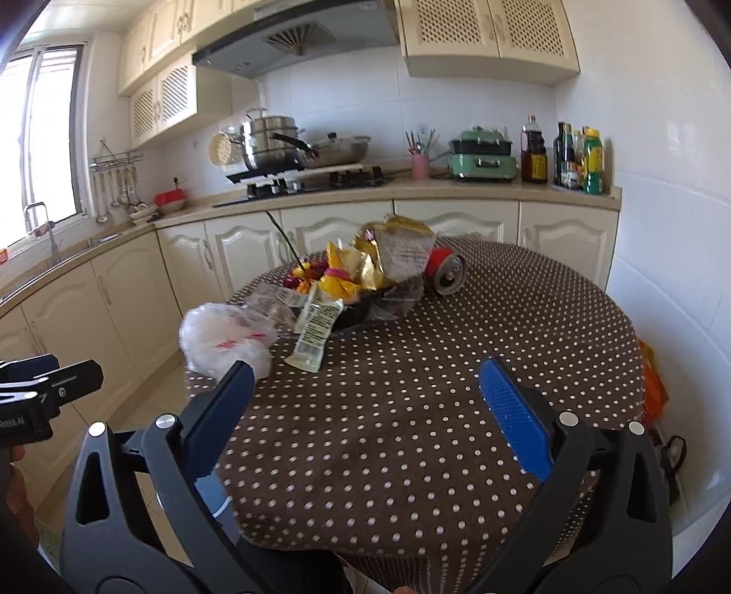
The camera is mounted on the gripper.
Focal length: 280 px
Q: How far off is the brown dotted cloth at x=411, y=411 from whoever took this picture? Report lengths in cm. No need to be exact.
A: Estimated at 19 cm.
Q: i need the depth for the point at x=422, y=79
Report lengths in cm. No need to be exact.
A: Roughly 112 cm from the viewpoint.
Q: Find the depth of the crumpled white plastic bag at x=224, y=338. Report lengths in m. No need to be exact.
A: 0.23 m or so.
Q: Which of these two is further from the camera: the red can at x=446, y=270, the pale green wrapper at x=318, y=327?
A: That would be the red can.
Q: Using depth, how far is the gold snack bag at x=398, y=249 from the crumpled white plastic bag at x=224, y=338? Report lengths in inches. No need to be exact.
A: About 8 in.
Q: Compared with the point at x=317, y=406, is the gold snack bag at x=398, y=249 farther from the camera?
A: Yes
